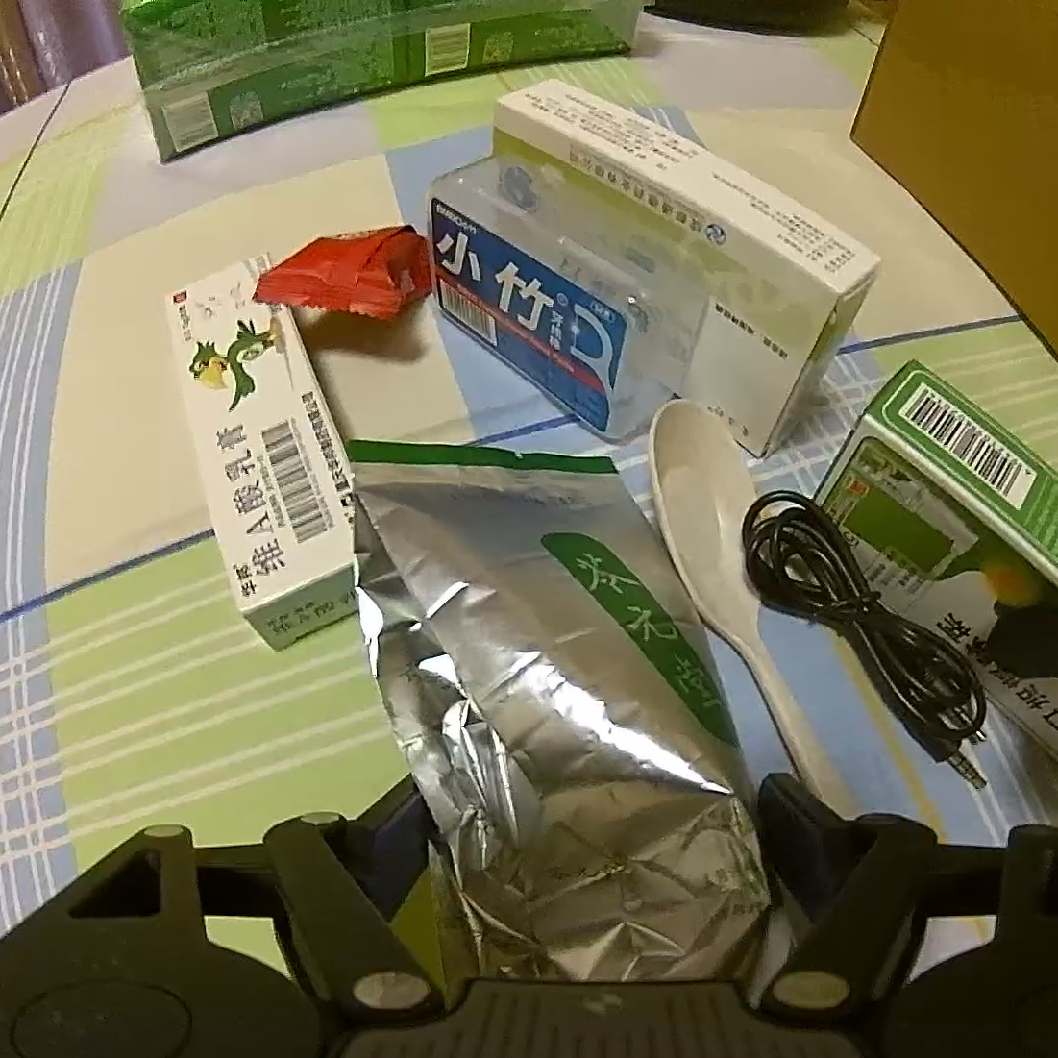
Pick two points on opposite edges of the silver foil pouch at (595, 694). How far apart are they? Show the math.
Physical size ≈ 6.0 cm
Edges: (400, 742), (712, 667)
Size in the image = √((712 - 400)² + (742 - 667)²) = 321 px
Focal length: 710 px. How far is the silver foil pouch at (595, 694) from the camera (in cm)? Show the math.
Depth = focal length · physical size / size in the image = 710 · 6.0 / 321 = 13.3 cm
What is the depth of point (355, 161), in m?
0.250
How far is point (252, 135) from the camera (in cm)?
25.6
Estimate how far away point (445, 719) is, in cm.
12.2
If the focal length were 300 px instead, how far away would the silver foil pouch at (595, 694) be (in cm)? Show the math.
Depth = focal length · physical size / size in the image = 300 · 6.0 / 321 = 5.6 cm
